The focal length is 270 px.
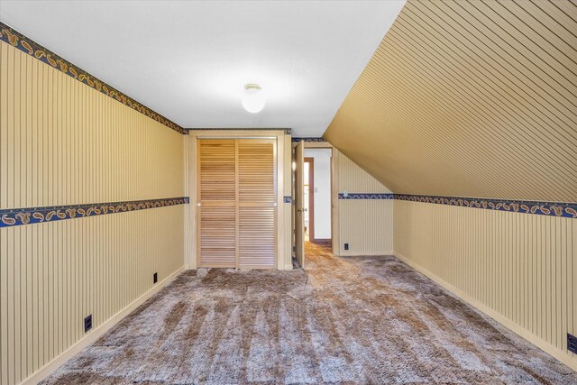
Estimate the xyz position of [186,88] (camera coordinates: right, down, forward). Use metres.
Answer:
(-0.92, -0.94, 2.46)

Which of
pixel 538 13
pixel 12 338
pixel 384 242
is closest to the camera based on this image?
pixel 538 13

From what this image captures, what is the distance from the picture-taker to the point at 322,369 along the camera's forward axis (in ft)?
5.91

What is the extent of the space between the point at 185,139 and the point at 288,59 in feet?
8.52

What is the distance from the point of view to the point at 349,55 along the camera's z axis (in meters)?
1.89

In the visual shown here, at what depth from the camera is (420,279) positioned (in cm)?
353

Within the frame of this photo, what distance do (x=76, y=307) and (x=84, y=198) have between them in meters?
0.81

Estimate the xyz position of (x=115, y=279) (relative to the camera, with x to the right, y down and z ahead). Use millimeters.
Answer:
(-1559, 790, 2457)

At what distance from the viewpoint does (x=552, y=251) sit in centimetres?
199

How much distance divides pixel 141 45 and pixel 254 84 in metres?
0.87

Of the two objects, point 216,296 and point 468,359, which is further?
point 216,296

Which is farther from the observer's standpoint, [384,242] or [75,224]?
[384,242]

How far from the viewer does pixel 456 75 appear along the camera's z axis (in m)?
1.62

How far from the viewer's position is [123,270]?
2.56 m

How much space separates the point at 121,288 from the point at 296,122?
274 cm

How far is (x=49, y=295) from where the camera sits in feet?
5.85

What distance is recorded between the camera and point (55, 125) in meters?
1.85

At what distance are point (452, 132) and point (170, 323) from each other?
2.85 m

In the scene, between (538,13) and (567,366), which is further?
(567,366)

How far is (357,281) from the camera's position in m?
3.46

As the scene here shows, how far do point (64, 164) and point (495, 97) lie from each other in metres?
2.82

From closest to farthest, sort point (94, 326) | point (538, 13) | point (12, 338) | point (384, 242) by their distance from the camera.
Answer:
point (538, 13) < point (12, 338) < point (94, 326) < point (384, 242)

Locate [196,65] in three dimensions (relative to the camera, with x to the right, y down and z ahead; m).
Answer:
(-0.67, -0.94, 2.00)
